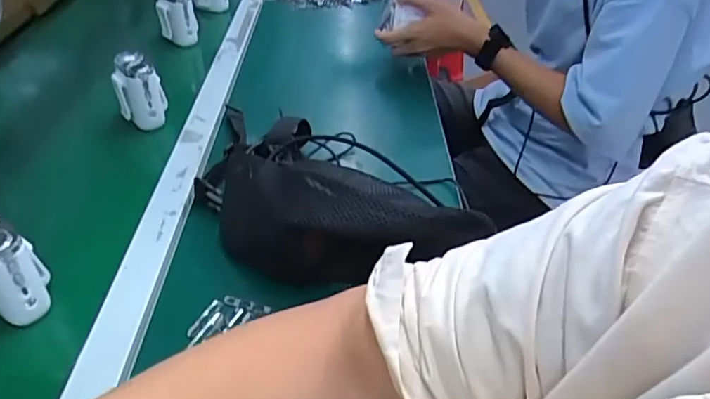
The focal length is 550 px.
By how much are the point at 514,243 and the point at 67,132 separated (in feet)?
3.55

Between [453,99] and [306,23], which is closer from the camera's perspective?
[453,99]

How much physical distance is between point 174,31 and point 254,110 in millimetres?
488

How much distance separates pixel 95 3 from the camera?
3.984ft

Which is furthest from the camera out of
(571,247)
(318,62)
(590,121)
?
(318,62)

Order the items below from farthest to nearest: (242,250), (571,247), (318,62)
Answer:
1. (318,62)
2. (242,250)
3. (571,247)

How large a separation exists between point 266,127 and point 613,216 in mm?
1282

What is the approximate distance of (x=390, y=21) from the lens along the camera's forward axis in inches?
31.55

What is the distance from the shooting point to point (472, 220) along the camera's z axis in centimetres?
47.8

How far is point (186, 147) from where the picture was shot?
0.68 m

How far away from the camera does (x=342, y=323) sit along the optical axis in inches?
13.07

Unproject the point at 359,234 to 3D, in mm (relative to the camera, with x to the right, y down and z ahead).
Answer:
(4, 29, 458)

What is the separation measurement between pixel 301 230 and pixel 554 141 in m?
0.57

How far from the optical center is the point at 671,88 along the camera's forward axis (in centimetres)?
77.0

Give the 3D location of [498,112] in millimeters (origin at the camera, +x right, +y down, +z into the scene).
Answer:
(248, -151, 959)

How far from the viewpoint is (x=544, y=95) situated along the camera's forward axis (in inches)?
32.32

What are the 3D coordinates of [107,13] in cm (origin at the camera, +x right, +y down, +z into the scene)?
(-57.4, -43.1, 126.9)

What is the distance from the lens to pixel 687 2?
0.68 metres

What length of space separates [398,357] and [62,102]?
1.04 m

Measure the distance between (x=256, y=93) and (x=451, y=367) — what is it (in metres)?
1.18

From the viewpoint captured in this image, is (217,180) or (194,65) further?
(194,65)

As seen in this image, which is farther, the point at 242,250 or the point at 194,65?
the point at 194,65

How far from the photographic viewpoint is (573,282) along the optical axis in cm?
24.7
